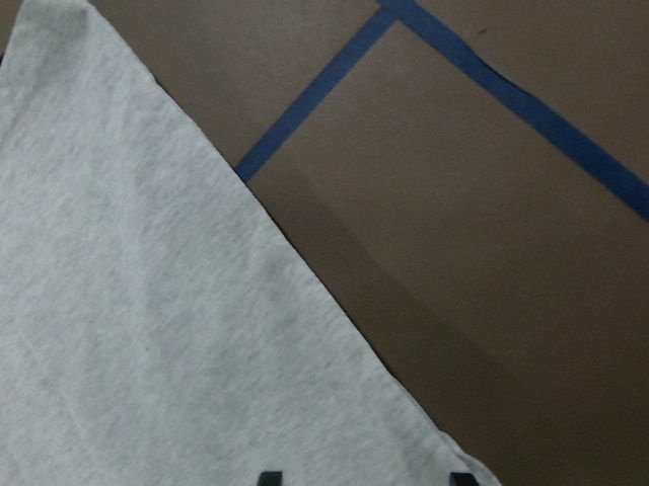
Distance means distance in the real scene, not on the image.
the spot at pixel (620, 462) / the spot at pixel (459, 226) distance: 10 centimetres
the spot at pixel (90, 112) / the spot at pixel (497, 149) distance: 20 centimetres
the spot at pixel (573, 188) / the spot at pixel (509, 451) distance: 10 centimetres
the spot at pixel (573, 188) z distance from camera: 17 centimetres
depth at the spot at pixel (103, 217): 23 centimetres
